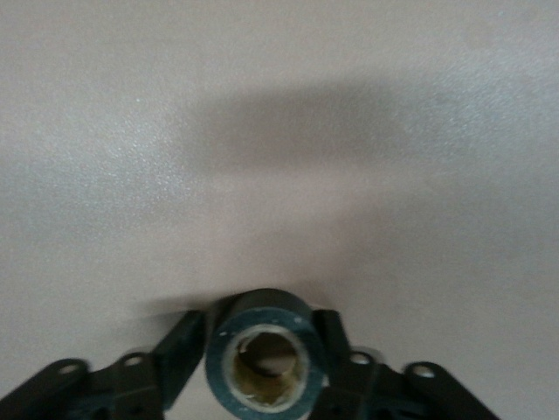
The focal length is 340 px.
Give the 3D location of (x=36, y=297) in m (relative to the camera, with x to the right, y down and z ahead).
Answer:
(-0.106, 0.036, 0.144)

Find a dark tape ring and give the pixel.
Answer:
[217, 358]

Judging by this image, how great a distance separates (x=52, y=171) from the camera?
0.442 ft

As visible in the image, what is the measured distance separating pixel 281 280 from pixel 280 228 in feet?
0.07

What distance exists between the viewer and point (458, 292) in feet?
0.49

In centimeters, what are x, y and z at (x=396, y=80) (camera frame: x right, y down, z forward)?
(4.5, -5.2, 13.3)

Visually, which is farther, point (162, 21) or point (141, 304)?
point (141, 304)

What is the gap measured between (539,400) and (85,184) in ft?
0.74

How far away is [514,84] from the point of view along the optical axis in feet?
0.44

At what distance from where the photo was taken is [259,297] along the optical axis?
138 mm

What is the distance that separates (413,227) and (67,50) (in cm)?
15.4

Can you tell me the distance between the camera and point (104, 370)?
114mm

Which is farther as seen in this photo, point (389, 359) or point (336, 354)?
point (389, 359)

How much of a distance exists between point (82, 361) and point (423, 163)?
0.14 metres

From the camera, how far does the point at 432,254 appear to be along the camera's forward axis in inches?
5.75

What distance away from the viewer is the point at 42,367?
150 mm

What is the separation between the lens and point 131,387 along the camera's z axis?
0.09 metres

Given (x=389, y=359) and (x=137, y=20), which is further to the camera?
(x=389, y=359)
